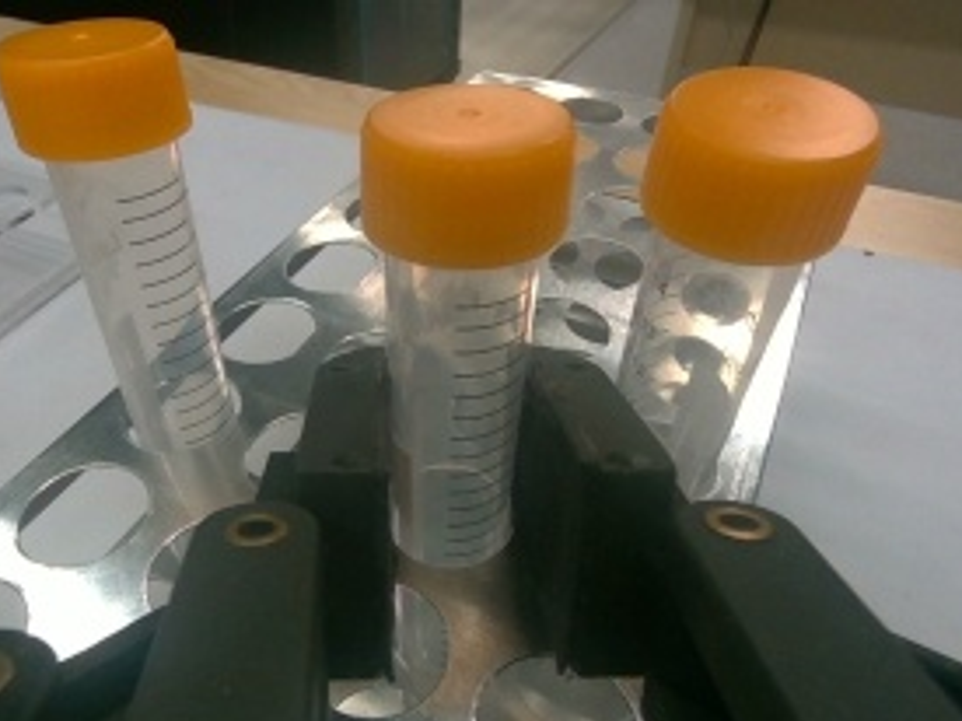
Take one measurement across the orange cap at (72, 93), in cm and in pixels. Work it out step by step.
Real span ≈ 2.0 cm
Edges: (8, 109), (178, 69)
Span in pixels = sqrt((178 - 8)^2 + (109 - 69)^2) = 175 px
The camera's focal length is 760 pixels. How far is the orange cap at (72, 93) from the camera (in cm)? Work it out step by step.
Depth = focal length * real span / span in pixels = 760 * 2.0 / 175 = 8.7 cm
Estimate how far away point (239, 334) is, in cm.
13.2
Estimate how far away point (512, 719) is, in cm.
8.0
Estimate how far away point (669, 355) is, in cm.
8.4
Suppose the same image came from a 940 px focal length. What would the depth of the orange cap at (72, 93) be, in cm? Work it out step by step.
Depth = focal length * real span / span in pixels = 940 * 2.0 / 175 = 10.7 cm
